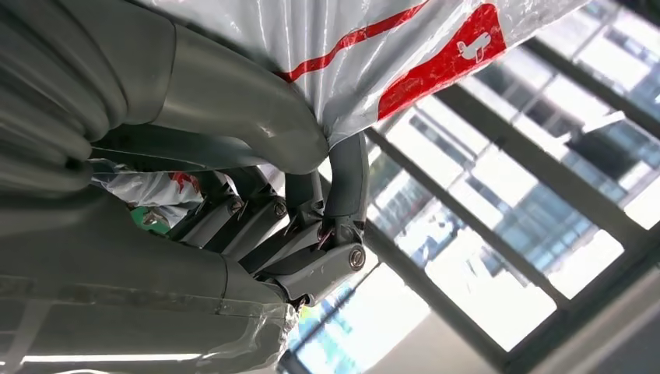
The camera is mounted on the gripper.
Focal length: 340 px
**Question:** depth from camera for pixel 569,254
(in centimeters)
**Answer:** 195.6 centimeters

